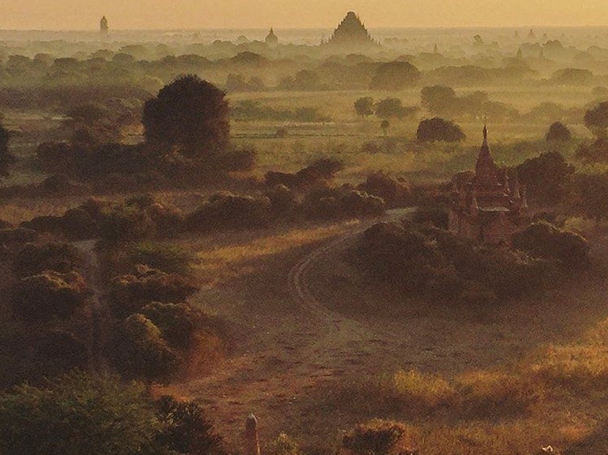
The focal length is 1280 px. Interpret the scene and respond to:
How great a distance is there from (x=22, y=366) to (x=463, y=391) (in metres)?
6.92

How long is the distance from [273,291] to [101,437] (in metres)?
11.0

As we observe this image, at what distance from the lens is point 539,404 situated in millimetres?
18974

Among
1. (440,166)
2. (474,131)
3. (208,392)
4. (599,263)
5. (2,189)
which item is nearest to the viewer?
(208,392)

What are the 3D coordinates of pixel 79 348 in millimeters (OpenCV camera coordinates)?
(-3625, 1992, 21428)

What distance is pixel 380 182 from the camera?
3673 centimetres

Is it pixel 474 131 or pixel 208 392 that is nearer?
pixel 208 392

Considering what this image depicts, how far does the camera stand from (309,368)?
69.9ft

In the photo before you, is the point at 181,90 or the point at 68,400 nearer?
the point at 68,400

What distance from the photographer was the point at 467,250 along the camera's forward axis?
2759 centimetres

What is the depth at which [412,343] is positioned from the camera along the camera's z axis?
22.9 metres

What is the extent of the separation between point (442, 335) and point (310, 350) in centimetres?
263

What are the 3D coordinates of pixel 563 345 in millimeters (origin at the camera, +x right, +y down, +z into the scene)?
(4609, 2100, 22410)

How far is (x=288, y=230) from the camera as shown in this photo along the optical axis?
3251 cm

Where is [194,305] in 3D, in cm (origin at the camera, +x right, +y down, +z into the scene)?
(-196, 143, 2355)

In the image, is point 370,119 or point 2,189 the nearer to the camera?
point 2,189

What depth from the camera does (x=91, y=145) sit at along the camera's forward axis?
44.0 m

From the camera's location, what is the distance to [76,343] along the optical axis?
2153 cm

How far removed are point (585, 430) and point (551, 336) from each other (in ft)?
18.4

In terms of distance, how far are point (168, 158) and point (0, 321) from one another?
60.6 feet

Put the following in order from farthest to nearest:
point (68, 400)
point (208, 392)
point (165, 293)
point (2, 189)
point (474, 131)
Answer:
point (474, 131) → point (2, 189) → point (165, 293) → point (208, 392) → point (68, 400)

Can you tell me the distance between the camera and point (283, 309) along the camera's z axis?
25.0 meters

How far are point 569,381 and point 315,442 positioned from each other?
4.81 meters
